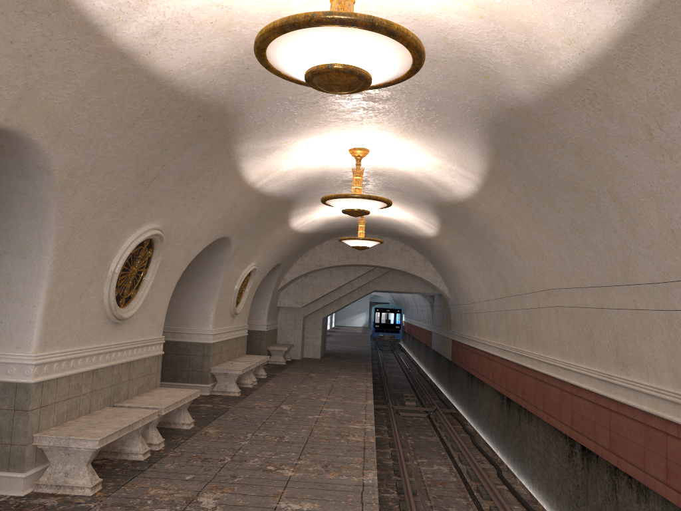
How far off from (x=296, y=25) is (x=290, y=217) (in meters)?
9.09

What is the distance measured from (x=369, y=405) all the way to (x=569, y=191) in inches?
249

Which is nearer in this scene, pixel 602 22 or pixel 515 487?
pixel 602 22

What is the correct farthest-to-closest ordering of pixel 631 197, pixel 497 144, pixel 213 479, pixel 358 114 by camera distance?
pixel 358 114 → pixel 497 144 → pixel 213 479 → pixel 631 197

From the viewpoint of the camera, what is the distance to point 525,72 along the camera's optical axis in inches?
181

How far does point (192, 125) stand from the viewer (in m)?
5.77

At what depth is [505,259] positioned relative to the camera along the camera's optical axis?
966 cm

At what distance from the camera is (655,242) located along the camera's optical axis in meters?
4.86

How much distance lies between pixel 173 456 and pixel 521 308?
5.97 meters

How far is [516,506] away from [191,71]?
759cm

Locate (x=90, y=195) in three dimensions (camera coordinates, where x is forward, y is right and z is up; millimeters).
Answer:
(5302, -2251, 541)

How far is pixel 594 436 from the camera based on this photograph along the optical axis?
22.0ft

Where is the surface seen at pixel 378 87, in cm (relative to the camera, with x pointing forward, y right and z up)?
(386, 25, 110)

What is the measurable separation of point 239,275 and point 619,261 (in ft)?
26.9

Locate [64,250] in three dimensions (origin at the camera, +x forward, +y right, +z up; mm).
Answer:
(5379, -2514, 45)

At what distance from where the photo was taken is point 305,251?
57.7ft

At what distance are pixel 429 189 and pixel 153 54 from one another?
20.0 feet

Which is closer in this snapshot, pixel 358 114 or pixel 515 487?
pixel 358 114

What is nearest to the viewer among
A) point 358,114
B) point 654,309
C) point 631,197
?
point 631,197

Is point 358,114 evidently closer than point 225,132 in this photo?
No

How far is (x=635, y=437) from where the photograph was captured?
18.7 feet

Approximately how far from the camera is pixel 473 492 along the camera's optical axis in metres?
9.48

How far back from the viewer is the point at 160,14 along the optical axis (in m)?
3.96
